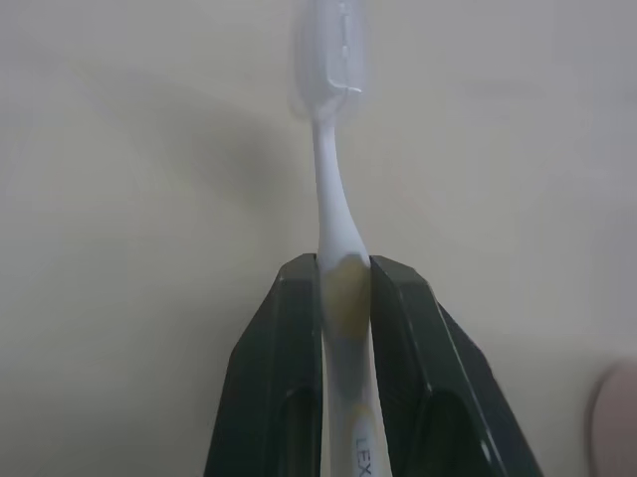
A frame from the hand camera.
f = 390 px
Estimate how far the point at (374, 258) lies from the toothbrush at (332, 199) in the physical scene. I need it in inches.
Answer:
0.7 in
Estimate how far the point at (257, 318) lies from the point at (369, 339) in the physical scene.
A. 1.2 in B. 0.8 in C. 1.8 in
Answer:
A
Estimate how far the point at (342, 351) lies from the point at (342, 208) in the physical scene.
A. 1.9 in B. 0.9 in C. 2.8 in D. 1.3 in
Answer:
D
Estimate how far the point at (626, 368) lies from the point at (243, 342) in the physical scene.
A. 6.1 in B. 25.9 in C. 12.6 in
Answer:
A
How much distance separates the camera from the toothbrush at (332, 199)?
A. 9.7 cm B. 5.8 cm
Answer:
A
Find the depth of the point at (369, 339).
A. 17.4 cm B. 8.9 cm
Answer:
B
